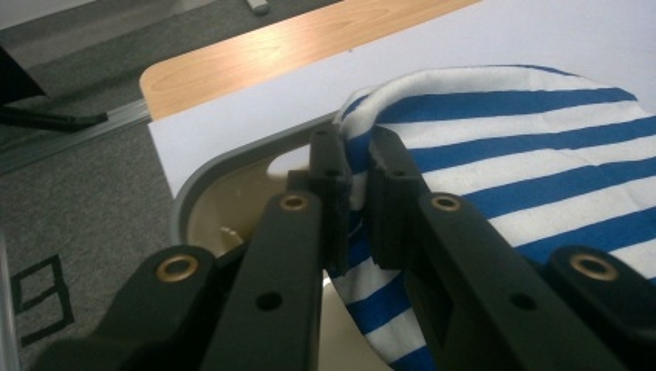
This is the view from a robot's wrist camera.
When pixel (x=138, y=144) and the cloth located at (x=495, y=155) are compared by distance to the camera, the closer is the cloth located at (x=495, y=155).
When pixel (x=317, y=82) and pixel (x=163, y=27) are compared by distance to the camera, the closer is pixel (x=317, y=82).
When pixel (x=285, y=138) and pixel (x=135, y=20) are compared by distance to the camera, the closer is pixel (x=285, y=138).
The estimated depth of pixel (x=435, y=51) from the camera is 0.33 m.
Pixel (x=208, y=74) has a depth from the camera of 0.35 m.
